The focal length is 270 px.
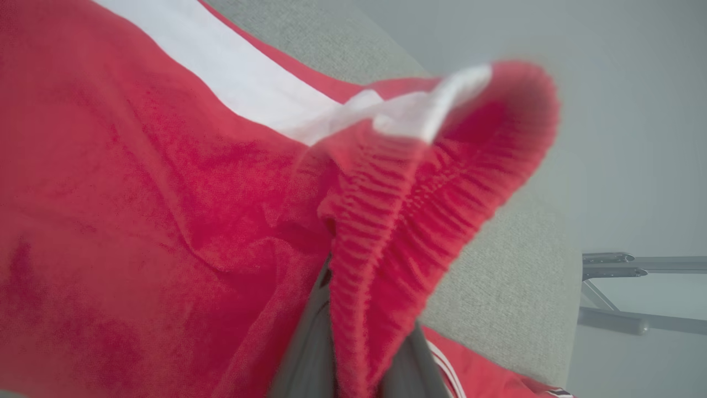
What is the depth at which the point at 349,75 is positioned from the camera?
20.2 centimetres

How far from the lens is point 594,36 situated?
30.9 centimetres

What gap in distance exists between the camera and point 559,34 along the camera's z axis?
324 mm

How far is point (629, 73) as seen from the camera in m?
0.320

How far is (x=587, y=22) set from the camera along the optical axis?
0.989 ft

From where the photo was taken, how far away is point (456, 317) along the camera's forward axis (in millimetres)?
194

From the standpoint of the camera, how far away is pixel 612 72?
1.080 feet

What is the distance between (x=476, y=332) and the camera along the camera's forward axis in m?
0.198
